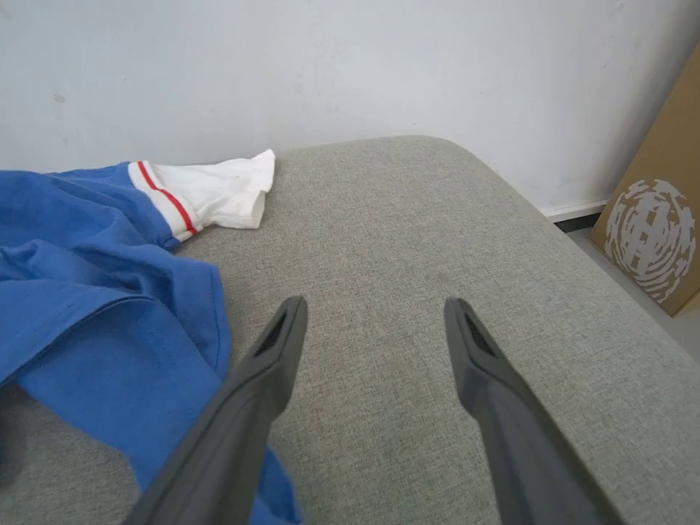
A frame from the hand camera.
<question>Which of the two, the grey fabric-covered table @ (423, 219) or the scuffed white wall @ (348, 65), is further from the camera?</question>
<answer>scuffed white wall</answer>
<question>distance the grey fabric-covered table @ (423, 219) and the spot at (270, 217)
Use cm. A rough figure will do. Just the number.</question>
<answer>12</answer>
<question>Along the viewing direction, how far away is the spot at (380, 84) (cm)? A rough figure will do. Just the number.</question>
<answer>48</answer>
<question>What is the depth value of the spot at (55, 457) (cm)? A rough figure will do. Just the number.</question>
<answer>17</answer>
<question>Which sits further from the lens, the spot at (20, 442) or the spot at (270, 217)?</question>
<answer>spot at (270, 217)</answer>
